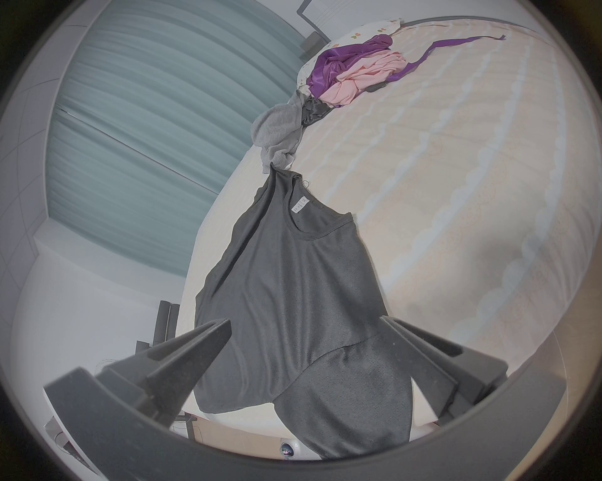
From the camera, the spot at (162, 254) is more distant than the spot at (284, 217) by one hundred fifty-eight centimetres.
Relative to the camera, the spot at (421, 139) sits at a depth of fifteen centimetres.
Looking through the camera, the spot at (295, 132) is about forty-two centimetres away.
